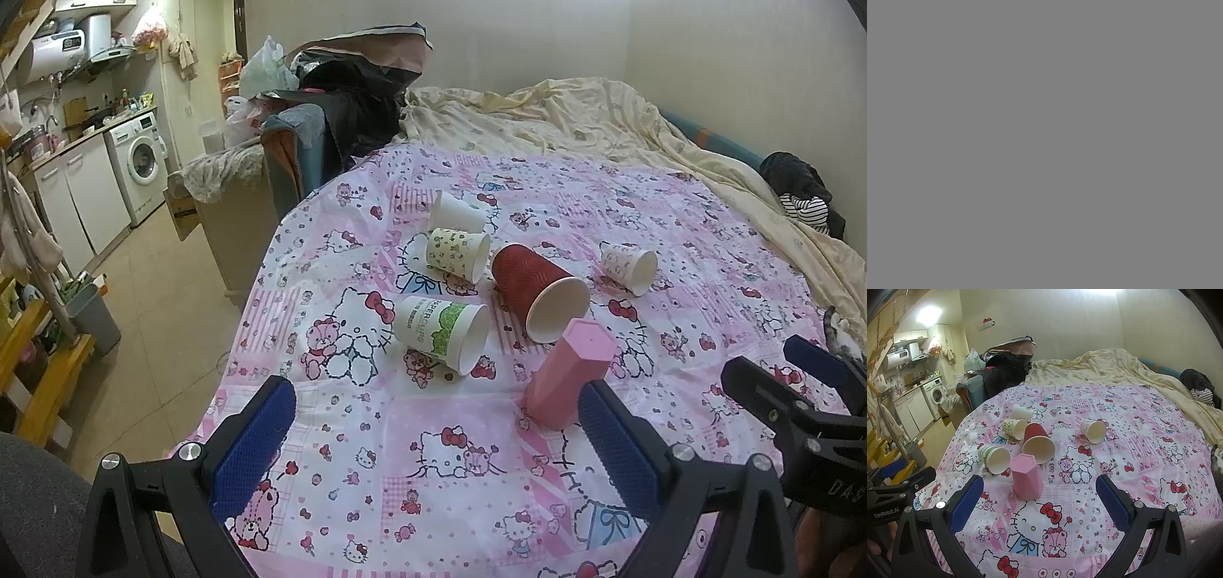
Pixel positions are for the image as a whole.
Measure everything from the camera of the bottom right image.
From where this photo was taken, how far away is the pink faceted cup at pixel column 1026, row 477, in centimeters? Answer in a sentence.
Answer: In camera coordinates, the pink faceted cup at pixel column 1026, row 477 has a depth of 23.6 centimeters.
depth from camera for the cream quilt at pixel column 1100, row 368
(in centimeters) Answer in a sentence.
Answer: The cream quilt at pixel column 1100, row 368 appears at a camera distance of 114.1 centimeters.
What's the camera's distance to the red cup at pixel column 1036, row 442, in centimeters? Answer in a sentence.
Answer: From the lens, the red cup at pixel column 1036, row 442 is about 33.9 centimeters away.
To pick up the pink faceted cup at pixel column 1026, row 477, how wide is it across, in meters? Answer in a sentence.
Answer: The span of the pink faceted cup at pixel column 1026, row 477 from edge to edge is 0.053 meters.
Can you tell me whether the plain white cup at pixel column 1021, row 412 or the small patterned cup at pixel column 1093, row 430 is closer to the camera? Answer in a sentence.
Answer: Between the plain white cup at pixel column 1021, row 412 and the small patterned cup at pixel column 1093, row 430, the lens is nearest to the small patterned cup.
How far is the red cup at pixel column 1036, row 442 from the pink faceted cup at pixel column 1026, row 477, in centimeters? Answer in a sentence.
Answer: A string stretched from the red cup at pixel column 1036, row 442 to the pink faceted cup at pixel column 1026, row 477 would measure 11.9 centimeters.
